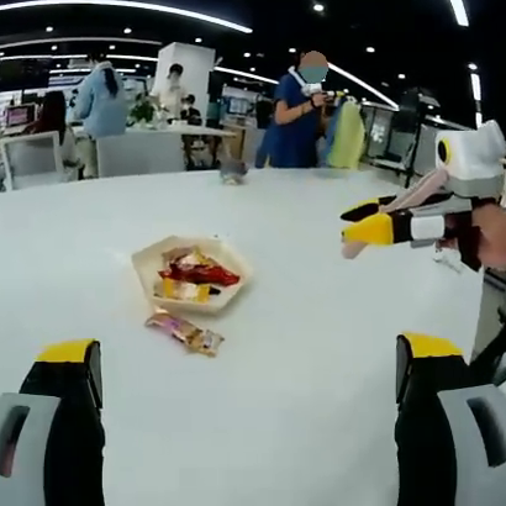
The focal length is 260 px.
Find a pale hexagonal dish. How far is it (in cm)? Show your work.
Location: (147, 262)
Opposite edges: (135, 272), (251, 276)
Apparent size = √((251 - 135)² + (276 - 272)²) = 116 px
Physical size ≈ 20.5 cm
Distance = focal length × physical size / apparent size = 260 × 20.5 / 116 = 45.9 cm
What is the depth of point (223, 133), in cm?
357.0
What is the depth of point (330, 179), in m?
1.452
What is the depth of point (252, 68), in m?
5.549
